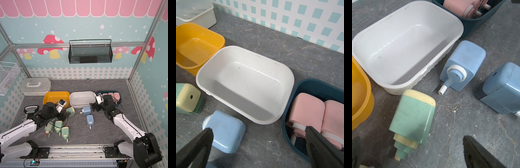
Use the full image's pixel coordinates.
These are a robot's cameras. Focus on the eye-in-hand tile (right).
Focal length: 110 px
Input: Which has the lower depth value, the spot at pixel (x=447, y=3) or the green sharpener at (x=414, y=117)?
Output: the green sharpener at (x=414, y=117)
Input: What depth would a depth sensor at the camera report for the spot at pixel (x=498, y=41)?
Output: approximately 0.375m
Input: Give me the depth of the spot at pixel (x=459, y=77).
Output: approximately 0.203m
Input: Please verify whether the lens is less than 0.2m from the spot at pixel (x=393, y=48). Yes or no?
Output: no
